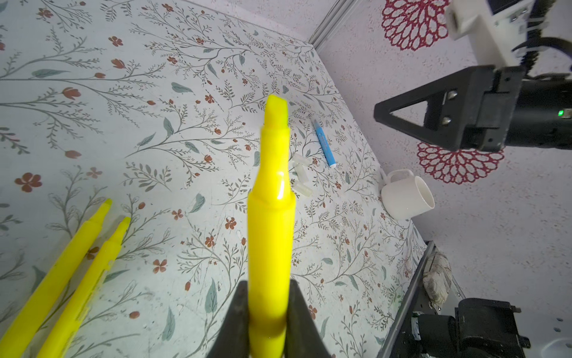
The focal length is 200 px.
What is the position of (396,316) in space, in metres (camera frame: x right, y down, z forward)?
(0.234, 0.246, 0.376)

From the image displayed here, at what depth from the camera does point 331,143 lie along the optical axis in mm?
489

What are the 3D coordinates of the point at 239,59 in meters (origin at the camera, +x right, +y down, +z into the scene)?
(-0.067, -0.228, 0.414)

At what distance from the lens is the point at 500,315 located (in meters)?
0.30

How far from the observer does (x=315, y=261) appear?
0.32m

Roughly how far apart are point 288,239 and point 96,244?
0.21 m

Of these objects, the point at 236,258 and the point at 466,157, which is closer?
the point at 236,258

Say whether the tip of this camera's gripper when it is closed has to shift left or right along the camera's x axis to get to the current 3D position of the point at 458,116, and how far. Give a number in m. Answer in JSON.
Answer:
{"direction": "right", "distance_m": 0.159}

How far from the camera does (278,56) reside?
1.664ft

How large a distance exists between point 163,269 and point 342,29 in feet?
2.69

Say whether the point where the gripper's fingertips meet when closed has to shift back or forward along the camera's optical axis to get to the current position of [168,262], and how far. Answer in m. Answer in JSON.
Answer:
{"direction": "forward", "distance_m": 0.113}

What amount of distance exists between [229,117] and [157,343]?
280mm

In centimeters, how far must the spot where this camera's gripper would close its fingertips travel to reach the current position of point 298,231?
23.0

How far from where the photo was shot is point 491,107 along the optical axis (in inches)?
6.37

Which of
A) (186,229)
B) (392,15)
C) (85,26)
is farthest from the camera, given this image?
(392,15)

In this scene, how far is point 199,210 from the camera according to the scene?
0.25 m

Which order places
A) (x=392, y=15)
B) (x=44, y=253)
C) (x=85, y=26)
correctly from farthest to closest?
(x=392, y=15) → (x=85, y=26) → (x=44, y=253)

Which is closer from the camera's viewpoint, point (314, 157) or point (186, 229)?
point (186, 229)

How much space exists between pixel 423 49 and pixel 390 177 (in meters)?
0.34

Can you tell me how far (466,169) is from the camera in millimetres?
537

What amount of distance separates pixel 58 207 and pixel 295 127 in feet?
1.20

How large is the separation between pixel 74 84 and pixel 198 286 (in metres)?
0.25

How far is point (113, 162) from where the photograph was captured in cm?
21.6

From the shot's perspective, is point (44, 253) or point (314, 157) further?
point (314, 157)

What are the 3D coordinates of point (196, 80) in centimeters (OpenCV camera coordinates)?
(-12.3, -14.6, 32.6)

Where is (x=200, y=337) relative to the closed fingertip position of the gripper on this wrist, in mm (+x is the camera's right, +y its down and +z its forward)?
(-71, 98, 102)

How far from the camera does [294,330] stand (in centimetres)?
6.2
